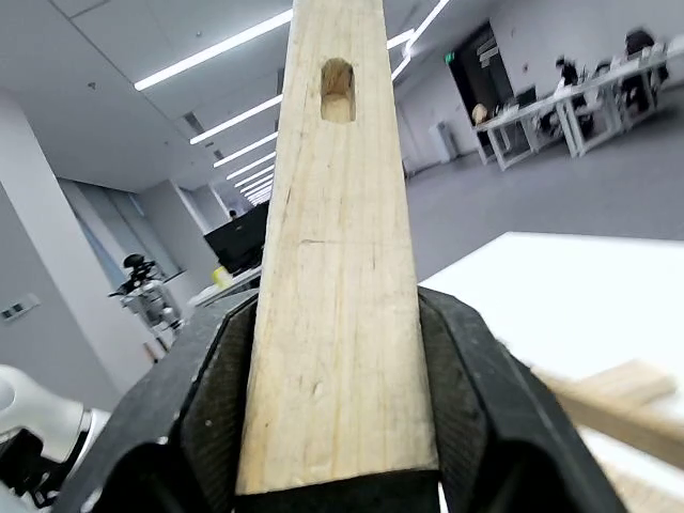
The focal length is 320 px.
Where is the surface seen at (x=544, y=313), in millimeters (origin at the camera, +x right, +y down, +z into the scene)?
(312, 57, 496)

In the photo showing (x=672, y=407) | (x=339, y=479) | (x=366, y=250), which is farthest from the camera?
(x=672, y=407)

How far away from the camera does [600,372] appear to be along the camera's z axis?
1.174ft

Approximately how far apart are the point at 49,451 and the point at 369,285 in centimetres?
32.2

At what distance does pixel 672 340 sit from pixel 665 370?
5.0 cm

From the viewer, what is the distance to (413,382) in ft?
0.238

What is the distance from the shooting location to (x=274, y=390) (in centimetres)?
7.0

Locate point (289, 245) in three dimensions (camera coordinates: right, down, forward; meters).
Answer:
(-0.014, -0.008, 0.087)

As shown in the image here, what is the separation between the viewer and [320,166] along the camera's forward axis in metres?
0.098

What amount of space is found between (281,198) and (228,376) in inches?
2.03

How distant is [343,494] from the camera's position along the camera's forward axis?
0.207 feet

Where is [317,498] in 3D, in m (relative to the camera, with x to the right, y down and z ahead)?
(-0.004, 0.043, 0.062)

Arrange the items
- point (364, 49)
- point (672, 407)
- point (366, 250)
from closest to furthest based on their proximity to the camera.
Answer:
point (366, 250) < point (364, 49) < point (672, 407)

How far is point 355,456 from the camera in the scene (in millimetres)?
65

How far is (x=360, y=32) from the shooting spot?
121 millimetres

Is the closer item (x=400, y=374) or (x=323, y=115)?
(x=400, y=374)

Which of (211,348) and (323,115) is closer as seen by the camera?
(211,348)

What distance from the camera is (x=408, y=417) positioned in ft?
0.227

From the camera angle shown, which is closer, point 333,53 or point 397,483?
point 397,483

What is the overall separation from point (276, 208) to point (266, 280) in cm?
2.3

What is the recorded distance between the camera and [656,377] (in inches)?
12.12

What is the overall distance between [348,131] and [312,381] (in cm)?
7.8

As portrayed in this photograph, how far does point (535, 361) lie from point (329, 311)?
44.3 cm
